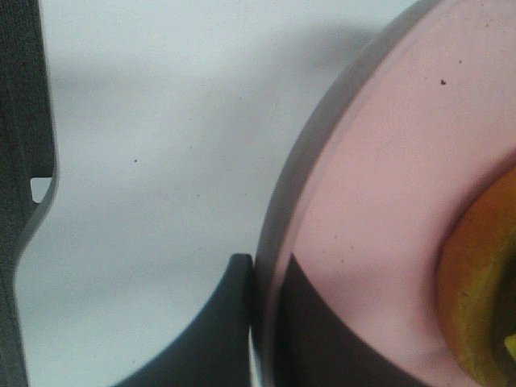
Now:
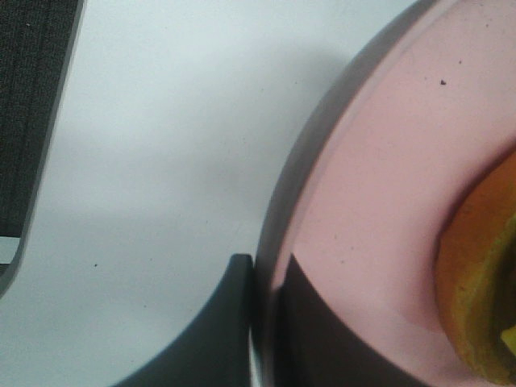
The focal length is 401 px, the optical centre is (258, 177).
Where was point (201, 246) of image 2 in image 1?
[242, 118]
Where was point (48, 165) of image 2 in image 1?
[48, 51]
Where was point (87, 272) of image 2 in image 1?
[129, 163]
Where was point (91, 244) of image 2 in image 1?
[124, 133]
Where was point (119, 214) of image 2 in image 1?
[143, 96]
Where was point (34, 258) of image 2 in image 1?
[70, 156]
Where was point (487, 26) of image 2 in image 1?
moved
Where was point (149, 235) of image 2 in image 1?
[182, 114]
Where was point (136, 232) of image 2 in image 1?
[167, 113]
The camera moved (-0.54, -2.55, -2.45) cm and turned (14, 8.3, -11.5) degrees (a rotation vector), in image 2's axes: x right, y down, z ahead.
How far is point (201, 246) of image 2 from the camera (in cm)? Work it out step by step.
In image 1: (242, 118)
Lens distortion: small
With the camera's turn undone = (242, 118) rotated by (-14, -8.3, 11.5) degrees = (186, 208)
Disparity in y = 208 - 246 = -38 px
Pixels from centre = 208 - 177 = 31 px
Depth = (focal length · move down - pixels from centre · move ahead) / disparity = (401 · (-2.55) - 31 · (-2.45)) / (-38) = (-1022.55 - (-75.95)) / (-38) = -946.6 / (-38) = 24.9 cm
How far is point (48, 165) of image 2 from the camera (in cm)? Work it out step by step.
In image 1: (48, 51)
Lens distortion: small
With the camera's turn undone = (48, 51) rotated by (-14, -8.3, 11.5) degrees = (5, 101)
Disparity in y = 101 - 165 = -64 px
Pixels from centre = 101 - 177 = -76 px
Depth = (focal length · move down - pixels from centre · move ahead) / disparity = (401 · (-2.55) - (-76) · (-2.45)) / (-64) = (-1022.55 - 186.2) / (-64) = -1208.75 / (-64) = 18.9 cm
